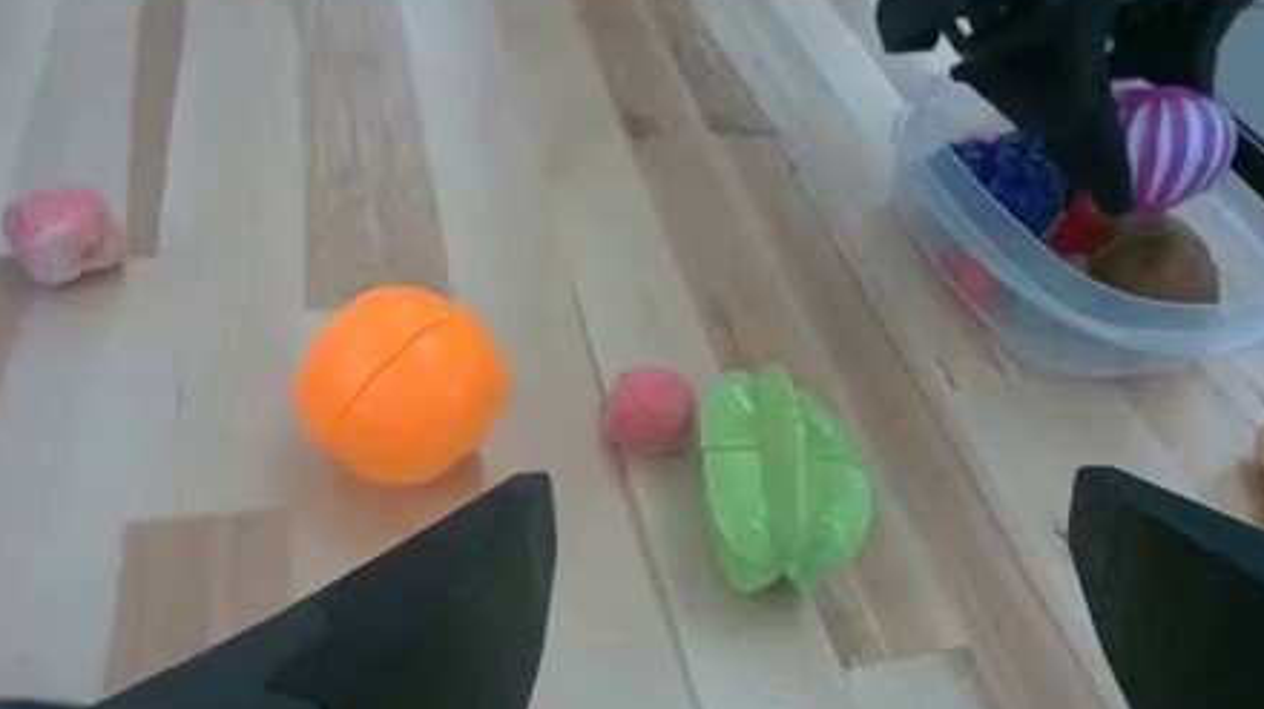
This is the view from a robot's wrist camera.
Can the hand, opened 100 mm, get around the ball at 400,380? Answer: yes
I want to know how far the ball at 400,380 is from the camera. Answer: Roughly 230 mm from the viewpoint.
